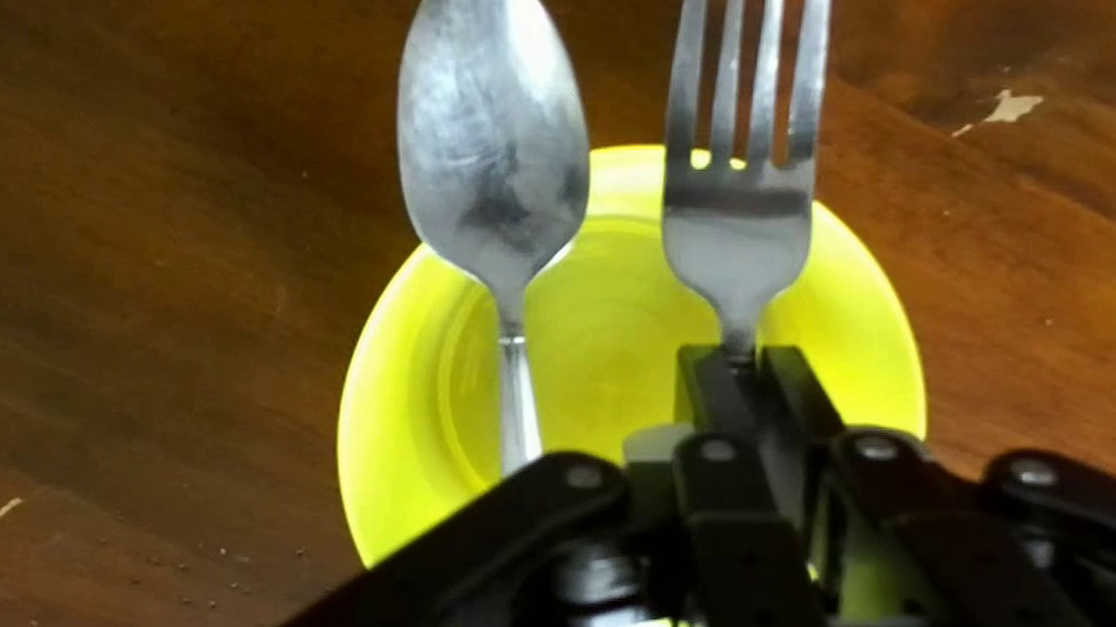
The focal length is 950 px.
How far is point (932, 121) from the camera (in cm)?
23.9
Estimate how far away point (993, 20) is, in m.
0.24
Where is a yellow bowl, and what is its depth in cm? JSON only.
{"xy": [615, 312], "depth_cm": 23.7}
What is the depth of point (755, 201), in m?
0.18
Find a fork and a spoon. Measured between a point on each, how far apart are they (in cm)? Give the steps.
Fork: pixel (737, 224), depth ≈ 17.6 cm
Spoon: pixel (490, 118), depth ≈ 15.8 cm
Offset across the image ≈ 4.7 cm
Depth offset = 17.6 - 15.8 = 1.8 cm
Total distance = √(offset across the image² + depth offset²) = √(4.7² + 1.8²) = 5.0 cm
